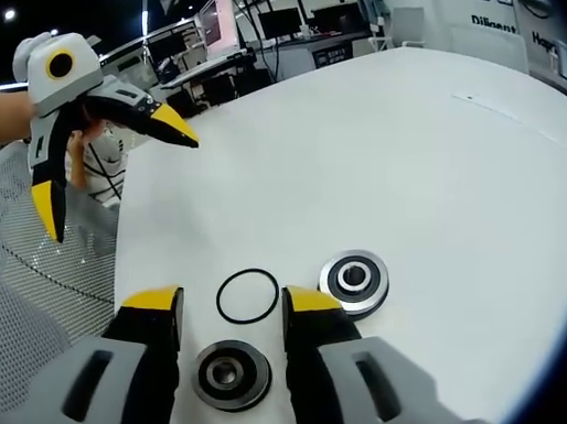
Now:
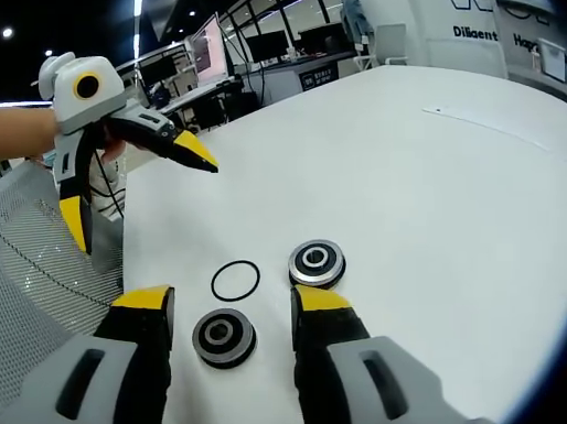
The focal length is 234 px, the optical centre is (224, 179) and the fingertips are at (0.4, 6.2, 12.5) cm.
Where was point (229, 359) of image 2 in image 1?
[237, 406]
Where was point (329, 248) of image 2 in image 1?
[371, 263]
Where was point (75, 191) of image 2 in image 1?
[47, 175]
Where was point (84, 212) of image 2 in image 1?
[56, 198]
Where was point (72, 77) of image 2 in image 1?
[44, 56]
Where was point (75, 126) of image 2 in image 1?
[51, 107]
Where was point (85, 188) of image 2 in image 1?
[60, 172]
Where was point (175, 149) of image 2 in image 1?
[152, 124]
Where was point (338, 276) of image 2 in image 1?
[379, 303]
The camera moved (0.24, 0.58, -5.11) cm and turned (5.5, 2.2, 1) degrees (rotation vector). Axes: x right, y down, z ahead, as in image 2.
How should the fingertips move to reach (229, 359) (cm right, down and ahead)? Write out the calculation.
Same point in image 1: (237, 406)
Lens distortion: too large to triangulate
Depth by eye ≈ 11.2 cm
Right of the camera ≈ 0.3 cm
Down from the camera ≈ 11.1 cm
From the fingertips = (right, down, depth) - fingertips = (0.3, 11.1, 11.2) - (0.4, 6.2, 12.5) = (-0.1, 4.9, -1.3) cm
If I closed now, would that point be between the fingertips? no
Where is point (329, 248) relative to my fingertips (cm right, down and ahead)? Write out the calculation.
Same point in image 1: (371, 263)
Lens distortion: too large to triangulate
Depth by eye ≈ 15.8 cm
Right of the camera ≈ 7.8 cm
Down from the camera ≈ 5.2 cm
From the fingertips = (right, down, depth) - fingertips = (7.8, 5.2, 15.8) - (0.4, 6.2, 12.5) = (7.4, -1.0, 3.3) cm
If I closed now, would that point be between the fingertips? no
